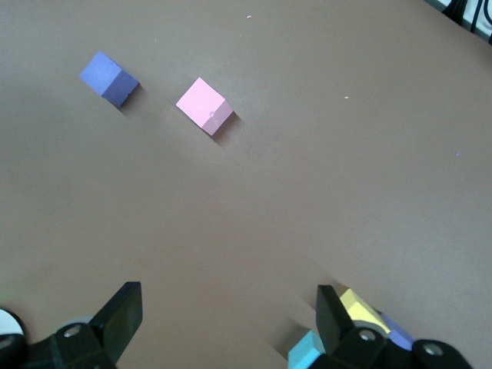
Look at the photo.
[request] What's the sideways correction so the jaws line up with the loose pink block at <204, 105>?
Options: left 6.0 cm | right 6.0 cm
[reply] left 6.0 cm
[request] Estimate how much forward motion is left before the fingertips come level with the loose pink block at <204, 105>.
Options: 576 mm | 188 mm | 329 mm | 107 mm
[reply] 329 mm
